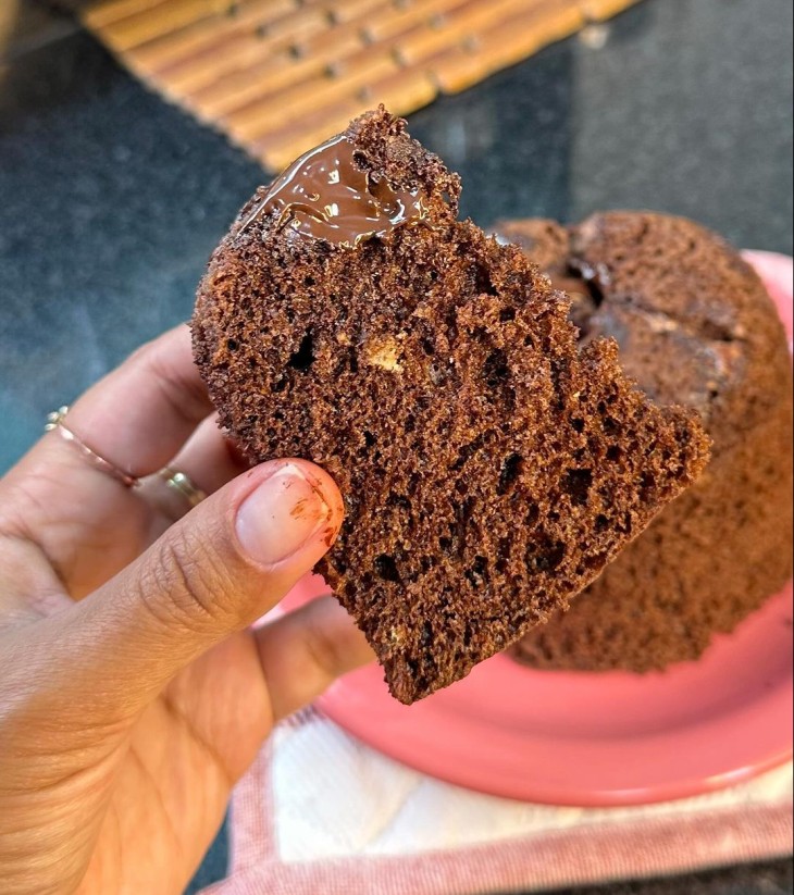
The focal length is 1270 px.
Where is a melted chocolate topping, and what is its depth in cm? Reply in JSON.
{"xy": [337, 198], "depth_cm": 24.4}
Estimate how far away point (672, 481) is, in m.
0.250
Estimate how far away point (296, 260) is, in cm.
24.4
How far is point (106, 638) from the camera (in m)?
0.234
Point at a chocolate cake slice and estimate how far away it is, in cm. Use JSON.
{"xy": [432, 404], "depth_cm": 24.7}
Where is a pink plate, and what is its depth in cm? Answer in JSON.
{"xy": [598, 709], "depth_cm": 35.9}
